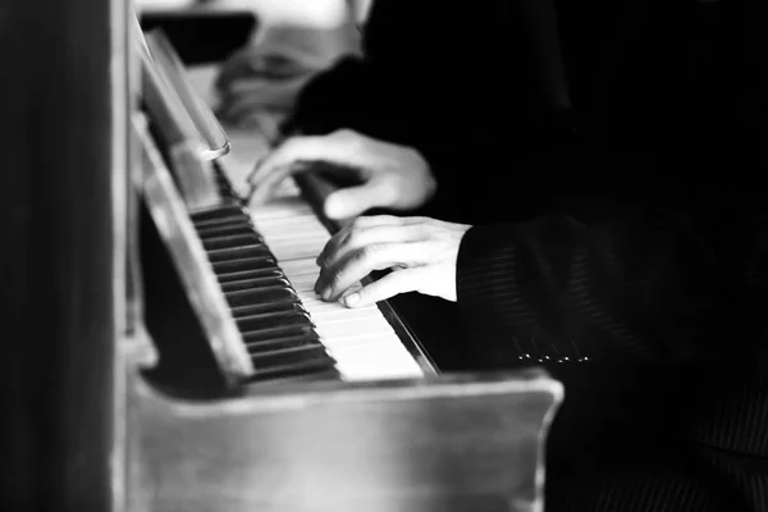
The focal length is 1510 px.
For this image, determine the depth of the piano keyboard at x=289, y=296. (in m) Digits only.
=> 1.71
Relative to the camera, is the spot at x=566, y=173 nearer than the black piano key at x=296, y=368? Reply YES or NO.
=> NO
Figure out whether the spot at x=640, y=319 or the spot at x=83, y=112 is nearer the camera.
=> spot at x=83, y=112
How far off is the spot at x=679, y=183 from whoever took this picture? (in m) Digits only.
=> 1.95
